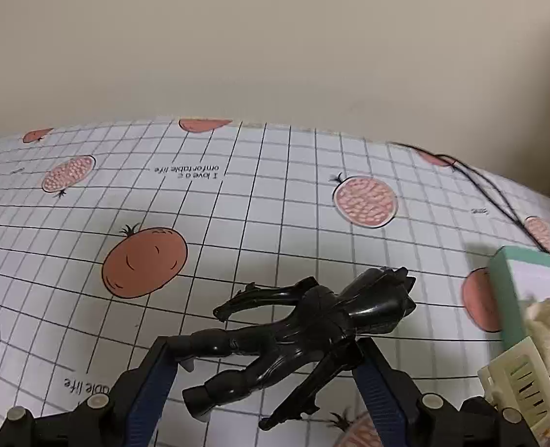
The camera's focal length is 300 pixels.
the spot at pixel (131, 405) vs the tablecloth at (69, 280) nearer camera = The spot at pixel (131, 405)
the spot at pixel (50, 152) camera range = 31.5 cm
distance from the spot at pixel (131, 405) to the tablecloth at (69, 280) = 17.9 cm
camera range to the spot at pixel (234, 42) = 33.6 cm
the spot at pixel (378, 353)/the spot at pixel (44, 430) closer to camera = The spot at pixel (44, 430)
